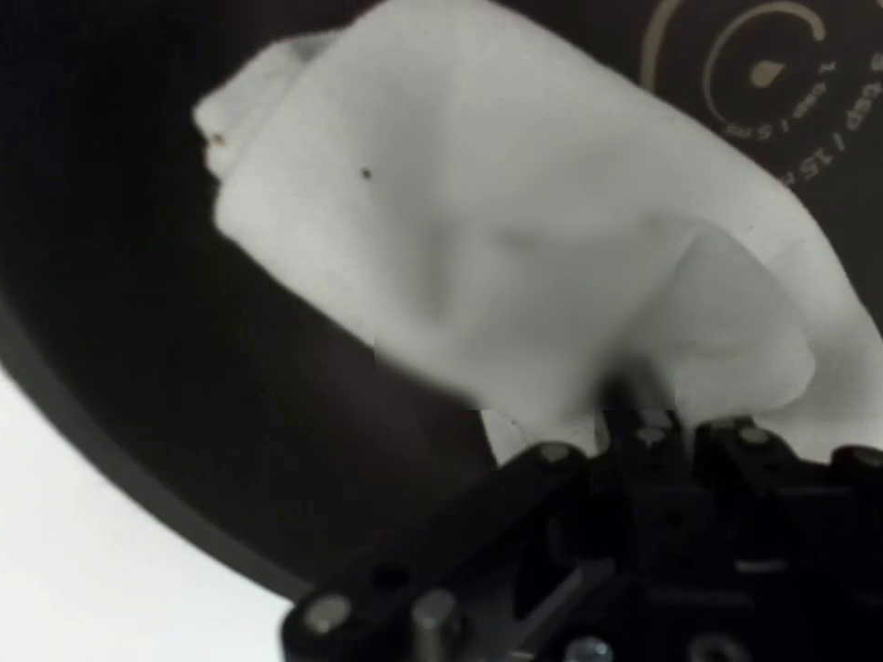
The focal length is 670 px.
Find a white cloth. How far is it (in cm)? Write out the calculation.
Pixel: (511, 219)
Opposite edges: (476, 401), (700, 126)
Span in pixels = √((700 − 476)² + (401 − 126)²) = 355 px
Real span ≈ 7.7 cm
Distance = focal length × real span ÷ span in pixels = 670 × 7.7 ÷ 355 = 14.5 cm
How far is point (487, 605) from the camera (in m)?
0.100
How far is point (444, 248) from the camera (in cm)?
14.6
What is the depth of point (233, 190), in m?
0.135
